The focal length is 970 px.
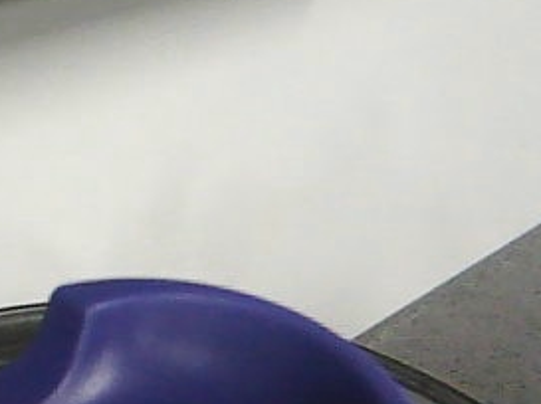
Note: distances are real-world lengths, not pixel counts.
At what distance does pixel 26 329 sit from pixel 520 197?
2.001 feet

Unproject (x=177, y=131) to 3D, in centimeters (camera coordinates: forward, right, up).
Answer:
(46.1, -4.4, 3.3)

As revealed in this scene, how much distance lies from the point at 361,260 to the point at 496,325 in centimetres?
10.9

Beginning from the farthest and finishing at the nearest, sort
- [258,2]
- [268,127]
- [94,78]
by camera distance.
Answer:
[268,127], [258,2], [94,78]

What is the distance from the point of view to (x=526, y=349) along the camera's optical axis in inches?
25.41

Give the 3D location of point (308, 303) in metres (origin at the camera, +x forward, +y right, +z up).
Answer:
(0.599, 0.022, -0.062)

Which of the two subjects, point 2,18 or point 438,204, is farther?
point 438,204

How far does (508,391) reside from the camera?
1.998ft

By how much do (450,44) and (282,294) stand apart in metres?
0.18

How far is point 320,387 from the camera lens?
0.11 metres

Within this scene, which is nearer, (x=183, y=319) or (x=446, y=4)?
(x=183, y=319)

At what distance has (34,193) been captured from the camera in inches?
16.08

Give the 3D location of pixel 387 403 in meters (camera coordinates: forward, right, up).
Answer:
(0.102, 0.012, -0.021)

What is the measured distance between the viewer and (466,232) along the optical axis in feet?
2.35

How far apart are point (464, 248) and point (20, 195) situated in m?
0.40

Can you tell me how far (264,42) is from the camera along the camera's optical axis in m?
0.48

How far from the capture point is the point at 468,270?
2.384 feet

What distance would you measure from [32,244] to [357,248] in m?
0.25

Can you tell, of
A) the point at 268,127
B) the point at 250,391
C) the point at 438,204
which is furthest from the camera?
the point at 438,204

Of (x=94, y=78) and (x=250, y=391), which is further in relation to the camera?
(x=94, y=78)

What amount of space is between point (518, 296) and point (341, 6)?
27.9 cm

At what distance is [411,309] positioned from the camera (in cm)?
68.1

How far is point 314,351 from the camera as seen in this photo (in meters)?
0.11
